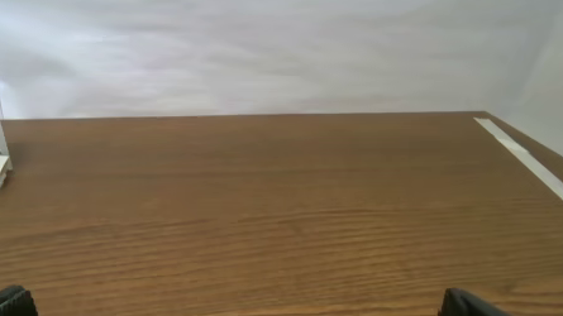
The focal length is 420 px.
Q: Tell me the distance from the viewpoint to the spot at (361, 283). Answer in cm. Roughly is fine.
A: About 35 cm.
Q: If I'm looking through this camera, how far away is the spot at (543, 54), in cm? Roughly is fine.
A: About 74 cm.
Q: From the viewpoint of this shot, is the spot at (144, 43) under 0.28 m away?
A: Nope.
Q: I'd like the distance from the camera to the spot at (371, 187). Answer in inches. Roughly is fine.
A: About 20 in.
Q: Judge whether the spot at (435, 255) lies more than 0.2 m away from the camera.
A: Yep.
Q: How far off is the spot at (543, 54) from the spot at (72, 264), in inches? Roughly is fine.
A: About 31 in.
